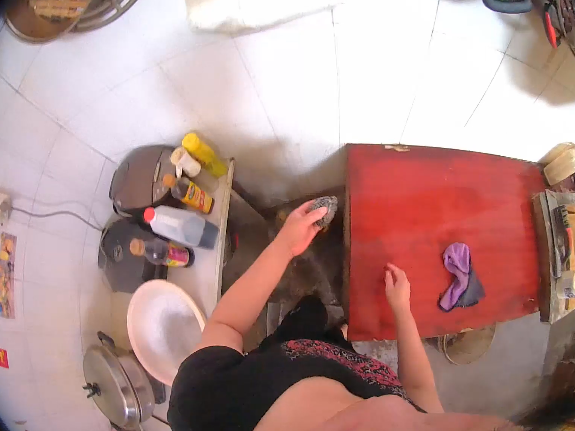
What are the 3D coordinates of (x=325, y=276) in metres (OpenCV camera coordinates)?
(0.225, 0.369, 1.351)

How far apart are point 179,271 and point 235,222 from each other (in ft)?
1.354

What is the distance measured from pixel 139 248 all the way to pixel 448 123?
940 mm

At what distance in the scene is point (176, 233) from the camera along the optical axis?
1.884ft

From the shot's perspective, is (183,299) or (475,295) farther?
(183,299)

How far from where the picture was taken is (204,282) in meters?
0.738

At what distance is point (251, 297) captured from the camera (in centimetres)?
39.7

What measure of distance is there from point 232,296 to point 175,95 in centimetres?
52.1

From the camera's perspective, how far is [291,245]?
426mm

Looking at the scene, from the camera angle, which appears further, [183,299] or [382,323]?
[183,299]

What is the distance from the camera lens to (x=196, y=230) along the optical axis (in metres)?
0.643

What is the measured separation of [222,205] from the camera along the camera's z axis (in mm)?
799

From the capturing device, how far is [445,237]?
0.564 m

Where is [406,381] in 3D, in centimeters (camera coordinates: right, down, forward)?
(23.6, 33.2, 32.8)

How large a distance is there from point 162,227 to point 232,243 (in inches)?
23.46

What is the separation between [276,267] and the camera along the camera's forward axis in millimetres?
423

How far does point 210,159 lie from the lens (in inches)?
28.70

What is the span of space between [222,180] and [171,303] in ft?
1.551

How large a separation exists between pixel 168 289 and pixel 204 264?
15.8 cm

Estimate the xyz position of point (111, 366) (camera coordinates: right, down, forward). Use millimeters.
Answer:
(-558, 470, 448)
